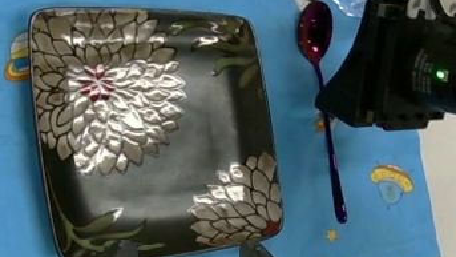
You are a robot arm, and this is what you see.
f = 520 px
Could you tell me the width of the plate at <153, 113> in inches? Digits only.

7.5

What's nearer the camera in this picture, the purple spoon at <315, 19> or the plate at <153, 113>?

plate

